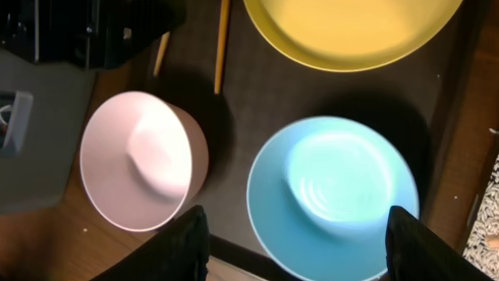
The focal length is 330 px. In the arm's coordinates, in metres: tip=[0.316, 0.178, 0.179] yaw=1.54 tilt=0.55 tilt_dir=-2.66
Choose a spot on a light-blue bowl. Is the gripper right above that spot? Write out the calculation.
Light-blue bowl: at (331, 175)
Spot straight below the gripper: (357, 168)
Gap right in the picture ~ -0.021 m
Gap up in the picture ~ -0.007 m
Picture right, in the arm's axes = (cos(yaw), sin(yaw)) = (cos(1.54), sin(1.54)) = (0.031, 1.000)
Picture up, in the arm's axes = (-sin(yaw), cos(yaw)) = (-1.000, 0.031)
Move = gap right * picture right + gap up * picture up = -0.021 * (0.031, 1.000) + (-0.007) * (-1.000, 0.031) = (0.006, -0.021) m
New position = tip + move = (0.316, 0.178) + (0.006, -0.021) = (0.322, 0.157) m
Distance to move = sqrt(0.006**2 + (-0.021)**2) = 0.022 m
Lined up (within 0.02 m)? 0.022 >= 0.02, so no
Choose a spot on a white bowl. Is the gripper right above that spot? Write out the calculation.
White bowl: at (144, 156)
Spot straight below the gripper: (357, 168)
Gap right in the picture ~ -0.212 m
Gap up in the picture ~ 0.001 m
Picture right, in the arm's axes = (cos(yaw), sin(yaw)) = (cos(1.54), sin(1.54)) = (0.031, 1.000)
Picture up, in the arm's axes = (-sin(yaw), cos(yaw)) = (-1.000, 0.031)
Move = gap right * picture right + gap up * picture up = -0.212 * (0.031, 1.000) + 0.001 * (-1.000, 0.031) = (-0.008, -0.212) m
New position = tip + move = (0.316, 0.178) + (-0.008, -0.212) = (0.308, -0.034) m
Distance to move = sqrt((-0.008)**2 + (-0.212)**2) = 0.212 m
Lined up (within 0.02 m)? 0.212 >= 0.02, so no
